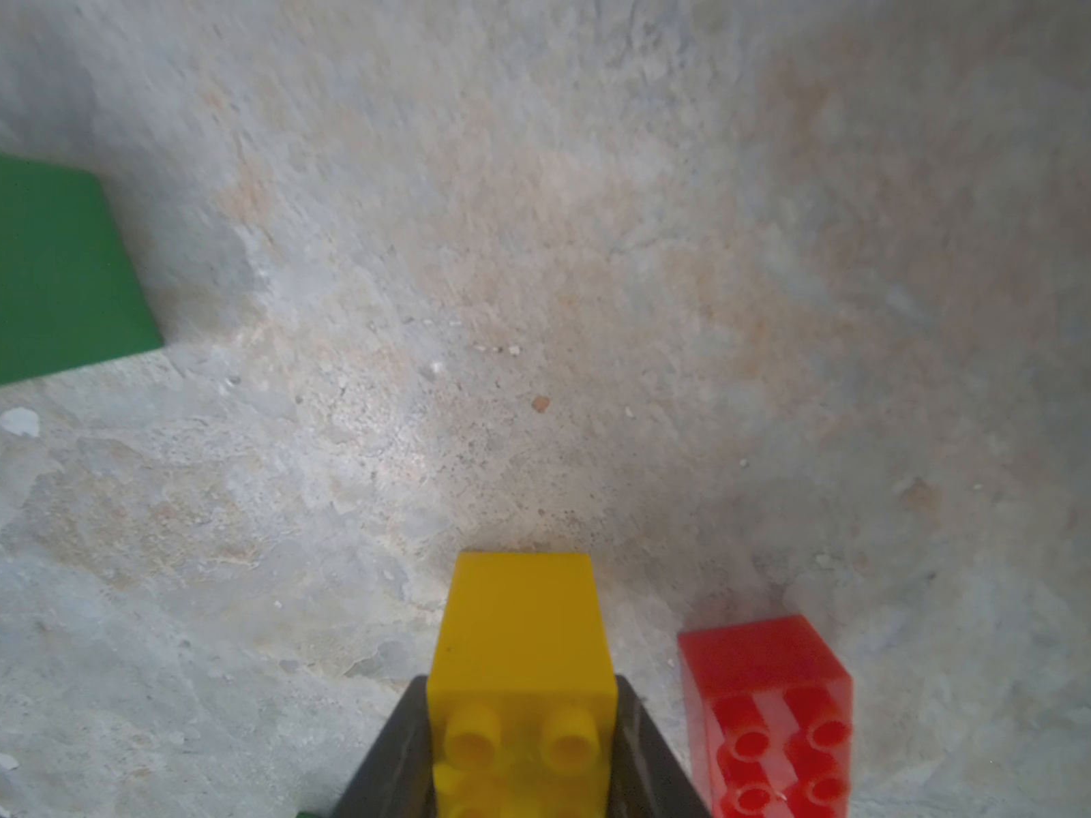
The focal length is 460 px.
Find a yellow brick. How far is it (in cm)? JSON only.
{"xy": [520, 679], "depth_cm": 7.8}
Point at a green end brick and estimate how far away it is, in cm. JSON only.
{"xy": [11, 294], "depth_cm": 7.3}
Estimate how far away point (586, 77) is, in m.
0.081
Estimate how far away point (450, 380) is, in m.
0.099
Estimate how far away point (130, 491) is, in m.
0.109
